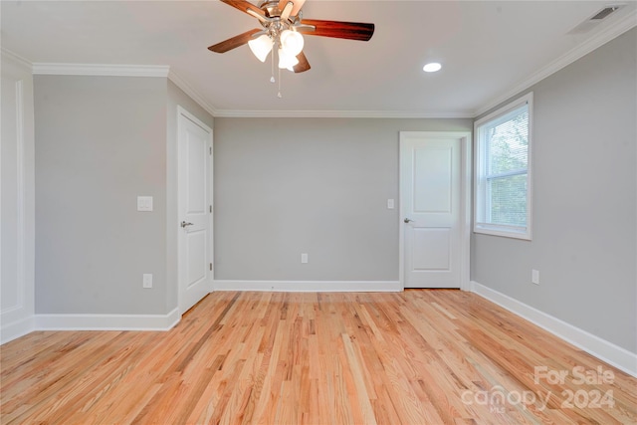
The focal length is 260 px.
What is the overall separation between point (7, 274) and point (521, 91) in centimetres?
495

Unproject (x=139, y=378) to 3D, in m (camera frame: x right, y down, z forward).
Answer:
(-1.14, 1.07, 1.69)

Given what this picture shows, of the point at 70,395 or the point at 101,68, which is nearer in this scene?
the point at 70,395

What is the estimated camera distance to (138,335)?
2.26 metres

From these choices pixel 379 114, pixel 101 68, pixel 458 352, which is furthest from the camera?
pixel 379 114

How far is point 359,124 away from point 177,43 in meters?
2.17

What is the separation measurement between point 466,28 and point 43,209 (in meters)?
3.73

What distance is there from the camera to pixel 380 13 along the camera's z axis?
1680 mm

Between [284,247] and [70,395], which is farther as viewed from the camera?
[284,247]

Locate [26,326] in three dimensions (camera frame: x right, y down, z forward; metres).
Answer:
(-2.53, 0.99, 2.28)

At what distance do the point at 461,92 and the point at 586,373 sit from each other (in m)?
2.61

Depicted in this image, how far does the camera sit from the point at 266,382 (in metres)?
1.63

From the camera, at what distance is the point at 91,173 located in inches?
92.9

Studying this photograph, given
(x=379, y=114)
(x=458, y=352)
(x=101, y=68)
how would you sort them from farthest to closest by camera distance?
(x=379, y=114) > (x=101, y=68) > (x=458, y=352)

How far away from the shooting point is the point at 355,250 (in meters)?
3.46

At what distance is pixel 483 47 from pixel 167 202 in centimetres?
292

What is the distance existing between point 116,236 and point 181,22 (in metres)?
1.85

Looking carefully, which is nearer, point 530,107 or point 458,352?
point 458,352

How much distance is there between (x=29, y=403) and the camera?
147 cm

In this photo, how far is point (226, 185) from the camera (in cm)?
346

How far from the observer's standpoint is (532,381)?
165cm

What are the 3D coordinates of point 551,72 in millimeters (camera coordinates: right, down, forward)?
(2038, -1225, 2297)

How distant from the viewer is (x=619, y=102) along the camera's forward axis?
1.80 meters
